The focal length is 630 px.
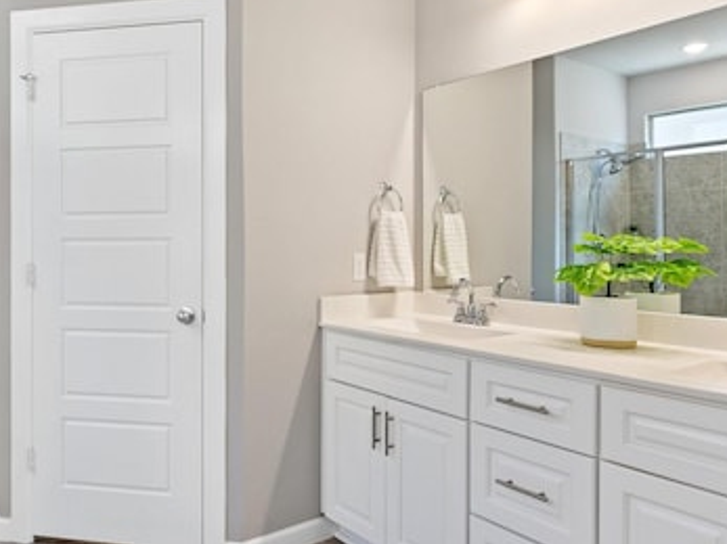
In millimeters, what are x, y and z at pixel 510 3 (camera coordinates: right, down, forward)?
(551, -1048, 2534)

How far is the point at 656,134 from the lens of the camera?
86.7 inches

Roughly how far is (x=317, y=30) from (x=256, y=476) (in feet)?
5.82

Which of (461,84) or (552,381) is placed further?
(461,84)

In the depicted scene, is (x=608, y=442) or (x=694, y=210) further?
(x=694, y=210)

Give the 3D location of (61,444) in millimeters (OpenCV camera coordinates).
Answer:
(-1204, 689, 2368)

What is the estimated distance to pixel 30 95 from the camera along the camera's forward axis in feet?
7.53

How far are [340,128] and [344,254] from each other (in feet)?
1.70

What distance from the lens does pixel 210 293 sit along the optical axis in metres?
2.31

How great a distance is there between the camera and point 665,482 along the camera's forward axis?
1.57 meters

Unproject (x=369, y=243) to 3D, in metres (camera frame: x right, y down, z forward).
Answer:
(0.01, -0.12, 2.70)

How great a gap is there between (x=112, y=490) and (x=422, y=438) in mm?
1233

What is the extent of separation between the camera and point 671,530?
1554 mm

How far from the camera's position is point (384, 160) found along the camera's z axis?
276 cm

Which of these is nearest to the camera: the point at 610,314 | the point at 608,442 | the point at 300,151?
the point at 608,442

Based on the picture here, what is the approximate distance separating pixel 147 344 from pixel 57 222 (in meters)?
0.60

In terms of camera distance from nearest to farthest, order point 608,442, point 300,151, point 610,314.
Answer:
1. point 608,442
2. point 610,314
3. point 300,151

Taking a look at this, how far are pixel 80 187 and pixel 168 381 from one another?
2.74ft

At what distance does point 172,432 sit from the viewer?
2352mm

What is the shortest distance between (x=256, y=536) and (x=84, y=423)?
0.80 m

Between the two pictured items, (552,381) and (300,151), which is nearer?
(552,381)

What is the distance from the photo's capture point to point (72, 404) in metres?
2.36

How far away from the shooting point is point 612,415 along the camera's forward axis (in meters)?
1.66
